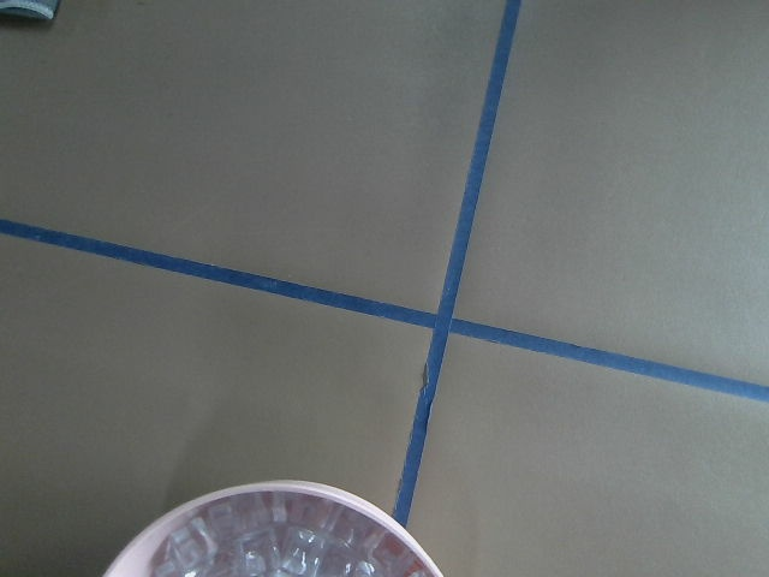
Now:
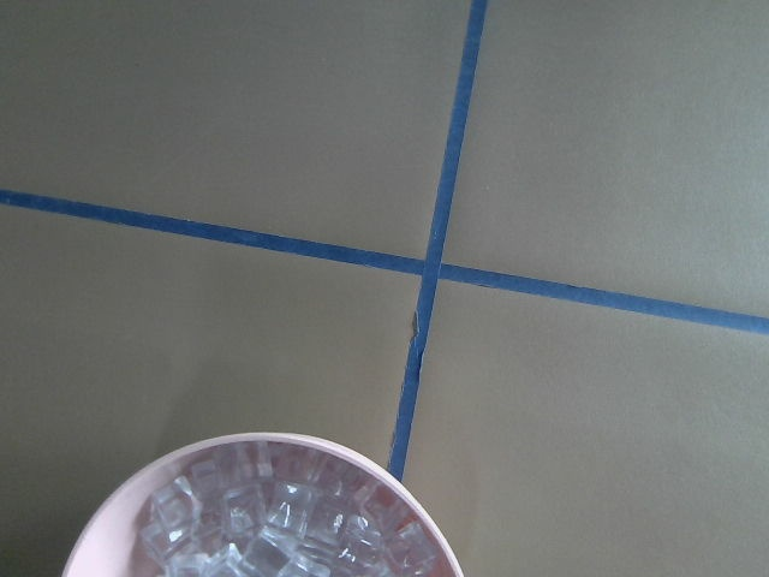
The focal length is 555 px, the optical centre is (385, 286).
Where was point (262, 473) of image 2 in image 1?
[277, 517]
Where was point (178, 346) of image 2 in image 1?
[196, 386]
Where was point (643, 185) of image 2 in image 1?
[645, 253]
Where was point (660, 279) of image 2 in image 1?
[658, 343]
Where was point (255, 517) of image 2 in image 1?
[268, 560]
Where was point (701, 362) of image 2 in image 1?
[695, 423]
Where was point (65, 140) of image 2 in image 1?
[97, 182]
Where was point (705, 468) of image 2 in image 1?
[696, 525]
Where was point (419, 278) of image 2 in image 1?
[431, 331]
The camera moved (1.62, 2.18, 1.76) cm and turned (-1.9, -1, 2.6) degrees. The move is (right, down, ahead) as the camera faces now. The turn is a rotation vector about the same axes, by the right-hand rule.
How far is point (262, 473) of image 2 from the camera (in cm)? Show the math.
Match in image 1: (277, 517)
Lens distortion: small
With the camera's turn undone = (277, 517) rotated by (1.9, 1, -2.6) degrees = (298, 499)
Disparity in x = 298 - 262 = 36 px
Pixels from centre = 298 - 385 = -87 px
Depth = (focal length · move right - pixels from centre · move ahead) / disparity = (555 · 1.62 - (-87) · 1.76) / 36 = (899.1 - (-153.12)) / 36 = 1052.22 / 36 = 29.2 cm
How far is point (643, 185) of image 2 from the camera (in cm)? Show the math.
Match in image 1: (645, 253)
Lens distortion: small
With the camera's turn undone = (645, 253) rotated by (1.9, 1, -2.6) degrees = (655, 222)
Disparity in y = 222 - 185 = 37 px
Pixels from centre = 222 - 286 = -64 px
Depth = (focal length · move down - pixels from centre · move ahead) / disparity = (555 · 2.18 - (-64) · 1.76) / 37 = (1209.9 - (-112.64)) / 37 = 1322.54 / 37 = 35.7 cm
